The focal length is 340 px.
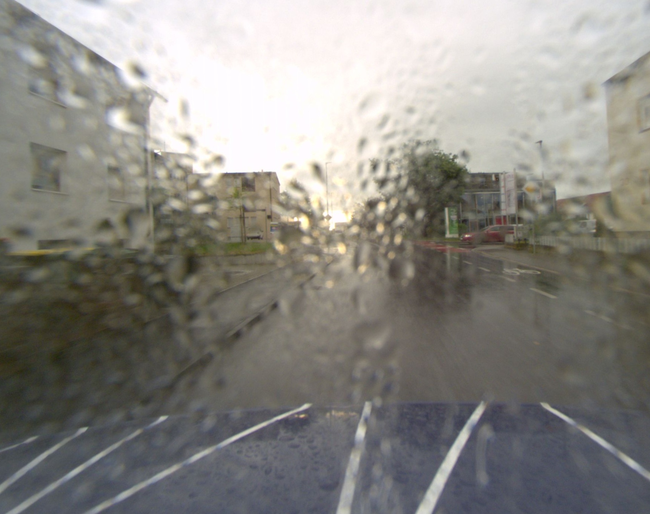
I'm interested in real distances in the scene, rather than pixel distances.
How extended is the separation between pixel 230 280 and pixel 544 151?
18708 mm

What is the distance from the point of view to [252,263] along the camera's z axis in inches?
572

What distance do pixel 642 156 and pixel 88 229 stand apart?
2014 cm

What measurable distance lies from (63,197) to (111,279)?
8.13 meters

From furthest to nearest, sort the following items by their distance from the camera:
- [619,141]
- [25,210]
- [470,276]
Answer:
[619,141], [25,210], [470,276]

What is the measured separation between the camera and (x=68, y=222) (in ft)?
37.6

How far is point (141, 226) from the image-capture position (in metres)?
14.6

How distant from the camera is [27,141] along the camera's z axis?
10.2 meters

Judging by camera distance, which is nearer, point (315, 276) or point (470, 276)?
point (470, 276)

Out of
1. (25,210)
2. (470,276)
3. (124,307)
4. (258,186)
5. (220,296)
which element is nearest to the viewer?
(124,307)

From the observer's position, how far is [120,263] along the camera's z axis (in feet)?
19.4

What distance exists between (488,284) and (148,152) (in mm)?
14065

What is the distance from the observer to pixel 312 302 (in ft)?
26.1

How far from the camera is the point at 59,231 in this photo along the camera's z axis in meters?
11.2

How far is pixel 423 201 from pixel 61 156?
28.5 meters

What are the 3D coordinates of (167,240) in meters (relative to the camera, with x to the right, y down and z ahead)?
(-6.83, -0.82, 16.36)

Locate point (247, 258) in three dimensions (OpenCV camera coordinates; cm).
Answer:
(-302, 1, 1457)

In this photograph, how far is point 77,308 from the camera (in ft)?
18.2

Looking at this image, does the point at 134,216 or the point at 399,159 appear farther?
the point at 399,159

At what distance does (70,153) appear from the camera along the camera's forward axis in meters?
11.5

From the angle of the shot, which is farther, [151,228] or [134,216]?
[151,228]

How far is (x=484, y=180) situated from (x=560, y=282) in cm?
3624

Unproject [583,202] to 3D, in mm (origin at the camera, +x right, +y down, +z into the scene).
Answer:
(58744, -12170, 69367)
